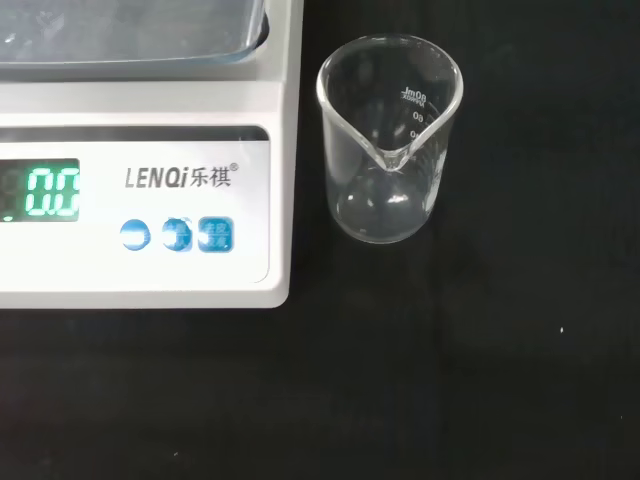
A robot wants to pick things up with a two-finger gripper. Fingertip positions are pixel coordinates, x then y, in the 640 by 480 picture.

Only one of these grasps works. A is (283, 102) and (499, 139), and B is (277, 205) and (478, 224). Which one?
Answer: A

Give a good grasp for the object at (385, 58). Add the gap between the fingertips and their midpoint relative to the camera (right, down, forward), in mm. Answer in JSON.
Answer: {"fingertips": [[293, 127], [479, 143]], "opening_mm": 74, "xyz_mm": [25, -42, 245]}

